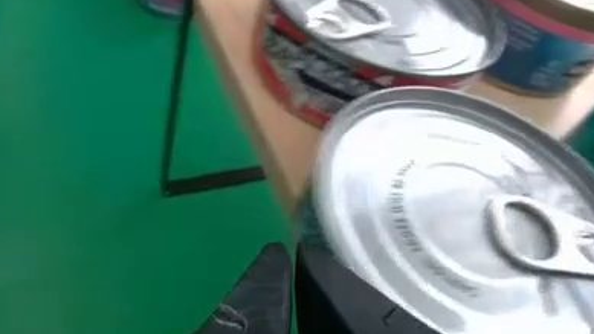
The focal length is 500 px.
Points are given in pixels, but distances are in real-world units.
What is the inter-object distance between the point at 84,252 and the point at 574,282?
243 mm

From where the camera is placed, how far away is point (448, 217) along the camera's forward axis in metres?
0.121

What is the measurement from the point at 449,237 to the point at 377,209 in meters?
0.018

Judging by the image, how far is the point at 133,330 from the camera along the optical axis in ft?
0.837

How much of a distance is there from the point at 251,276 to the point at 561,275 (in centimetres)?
7.6

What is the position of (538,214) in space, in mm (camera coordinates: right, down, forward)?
(60, 12, 129)

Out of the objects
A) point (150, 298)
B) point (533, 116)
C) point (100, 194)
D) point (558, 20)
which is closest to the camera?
point (558, 20)

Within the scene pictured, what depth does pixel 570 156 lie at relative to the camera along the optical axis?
14.4 centimetres

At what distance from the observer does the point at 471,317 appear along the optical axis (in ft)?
0.347

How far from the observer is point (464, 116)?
147 mm

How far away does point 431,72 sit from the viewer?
15.6 cm

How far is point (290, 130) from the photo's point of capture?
0.558ft

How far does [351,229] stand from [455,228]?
0.087 feet

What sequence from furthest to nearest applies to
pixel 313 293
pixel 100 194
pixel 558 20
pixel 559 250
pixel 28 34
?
pixel 28 34 → pixel 100 194 → pixel 558 20 → pixel 559 250 → pixel 313 293

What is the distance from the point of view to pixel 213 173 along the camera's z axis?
337mm

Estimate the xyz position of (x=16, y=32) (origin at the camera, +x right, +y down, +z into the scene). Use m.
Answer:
(-0.218, -0.104, 0.371)

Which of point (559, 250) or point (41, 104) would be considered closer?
point (559, 250)

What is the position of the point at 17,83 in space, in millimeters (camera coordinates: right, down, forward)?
(-199, -60, 340)

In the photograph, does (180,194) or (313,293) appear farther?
(180,194)

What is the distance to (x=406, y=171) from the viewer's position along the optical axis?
5.02 inches

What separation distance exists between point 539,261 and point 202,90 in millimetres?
307

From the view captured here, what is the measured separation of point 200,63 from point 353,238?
325 millimetres

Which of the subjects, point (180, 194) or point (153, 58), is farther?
point (153, 58)
